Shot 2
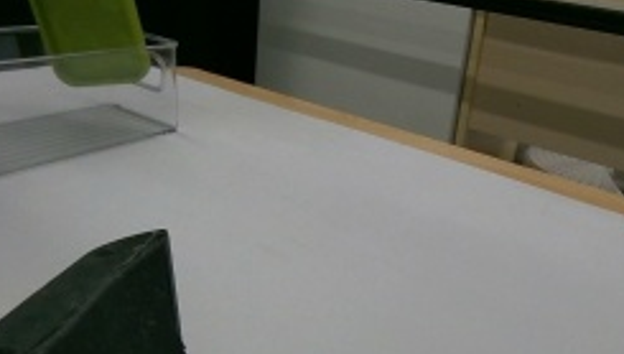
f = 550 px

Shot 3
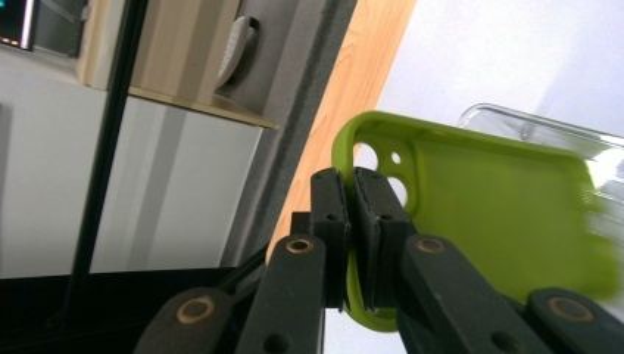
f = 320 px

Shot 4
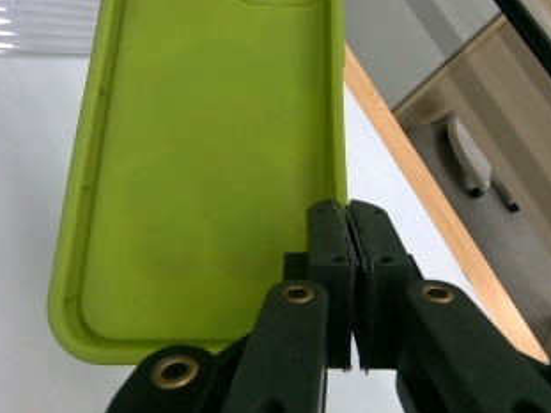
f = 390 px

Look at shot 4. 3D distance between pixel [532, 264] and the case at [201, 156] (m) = 2.1
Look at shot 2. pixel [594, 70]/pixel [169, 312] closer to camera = pixel [169, 312]
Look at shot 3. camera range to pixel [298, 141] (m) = 1.4
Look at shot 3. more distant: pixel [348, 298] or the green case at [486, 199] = green case at [486, 199]
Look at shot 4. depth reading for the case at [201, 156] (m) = 0.1
